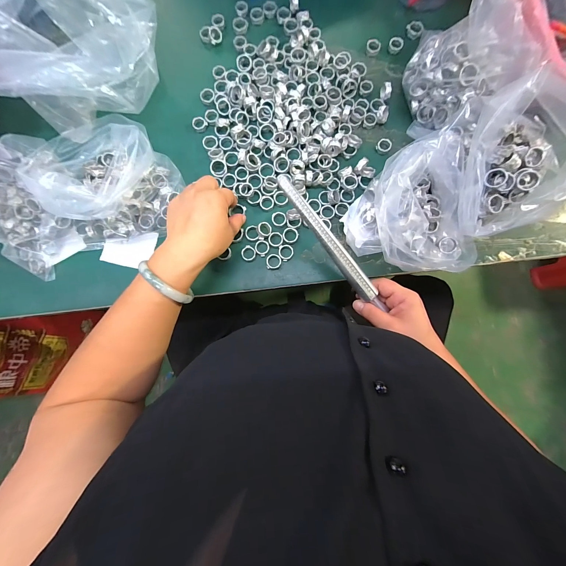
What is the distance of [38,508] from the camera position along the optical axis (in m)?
0.139

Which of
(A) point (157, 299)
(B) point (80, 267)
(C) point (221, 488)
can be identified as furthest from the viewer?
(B) point (80, 267)

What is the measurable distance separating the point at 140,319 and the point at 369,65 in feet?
1.594

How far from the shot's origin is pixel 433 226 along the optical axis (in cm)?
32.7

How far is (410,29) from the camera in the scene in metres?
0.380

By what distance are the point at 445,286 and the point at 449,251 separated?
31.0 centimetres

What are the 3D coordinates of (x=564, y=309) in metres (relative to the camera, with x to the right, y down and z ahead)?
(1.195, 0.113, 1.048)

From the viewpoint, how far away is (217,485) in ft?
0.440

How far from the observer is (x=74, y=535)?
11.6 cm

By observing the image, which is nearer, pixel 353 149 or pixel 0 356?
pixel 353 149

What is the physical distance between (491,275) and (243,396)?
1246mm

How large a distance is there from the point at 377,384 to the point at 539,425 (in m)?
1.365

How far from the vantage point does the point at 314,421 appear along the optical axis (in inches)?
6.33

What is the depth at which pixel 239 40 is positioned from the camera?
0.384m

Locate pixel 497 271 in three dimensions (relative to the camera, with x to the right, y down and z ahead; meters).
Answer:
(0.886, -0.049, 1.022)

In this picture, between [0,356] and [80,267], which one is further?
[0,356]

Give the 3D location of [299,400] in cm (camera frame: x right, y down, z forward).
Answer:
(1.2, 8.3, 17.4)

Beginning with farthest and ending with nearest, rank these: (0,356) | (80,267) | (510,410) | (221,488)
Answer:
(510,410)
(0,356)
(80,267)
(221,488)

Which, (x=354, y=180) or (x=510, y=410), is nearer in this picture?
(x=354, y=180)

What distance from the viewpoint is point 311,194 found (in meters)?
0.359

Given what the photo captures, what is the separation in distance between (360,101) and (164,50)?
32.0 centimetres

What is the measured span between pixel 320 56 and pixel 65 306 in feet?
1.720

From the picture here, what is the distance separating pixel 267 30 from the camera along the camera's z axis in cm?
39.5
